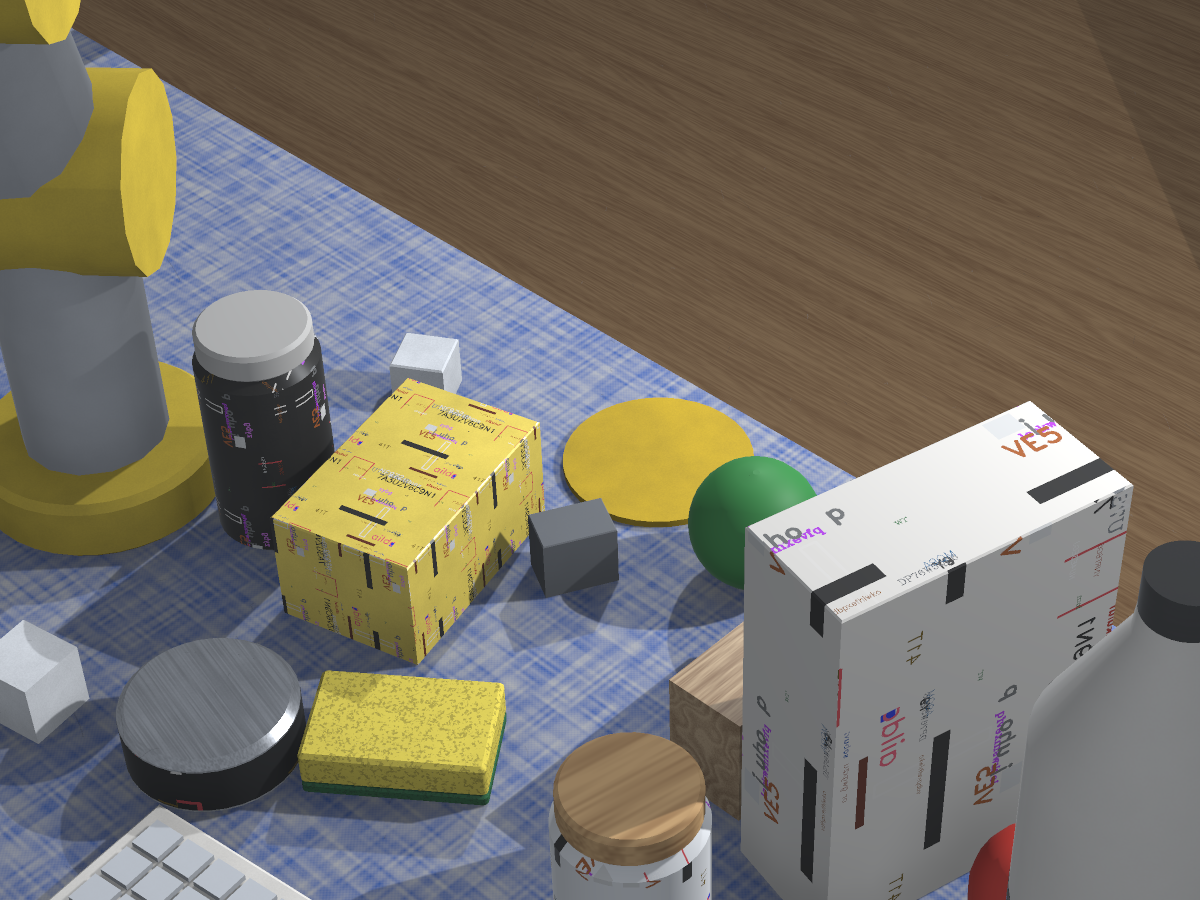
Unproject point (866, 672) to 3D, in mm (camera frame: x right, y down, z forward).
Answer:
(103, 86, 919)

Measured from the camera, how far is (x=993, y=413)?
227.8cm

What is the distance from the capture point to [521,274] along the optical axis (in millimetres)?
2473

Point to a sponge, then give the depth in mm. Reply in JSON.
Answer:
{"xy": [403, 737], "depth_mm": 1086}

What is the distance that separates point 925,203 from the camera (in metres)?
2.550

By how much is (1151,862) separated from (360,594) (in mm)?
484

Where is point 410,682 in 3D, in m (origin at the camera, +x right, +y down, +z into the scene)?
(-0.089, 0.109, 1.112)

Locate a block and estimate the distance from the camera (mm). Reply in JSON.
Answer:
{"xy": [573, 547], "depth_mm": 1173}

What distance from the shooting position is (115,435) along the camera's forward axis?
120.8cm

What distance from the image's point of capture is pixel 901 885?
40.25 inches

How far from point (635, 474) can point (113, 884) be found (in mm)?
362

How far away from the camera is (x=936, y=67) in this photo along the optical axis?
108.70 inches

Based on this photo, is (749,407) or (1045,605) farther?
(749,407)

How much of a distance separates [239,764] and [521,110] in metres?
1.732

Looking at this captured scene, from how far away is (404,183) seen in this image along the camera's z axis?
2.609 meters

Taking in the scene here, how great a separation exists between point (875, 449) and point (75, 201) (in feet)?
4.122

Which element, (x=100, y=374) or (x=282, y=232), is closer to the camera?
(x=100, y=374)

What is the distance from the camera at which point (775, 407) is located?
2.294 metres

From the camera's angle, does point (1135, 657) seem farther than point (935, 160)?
No
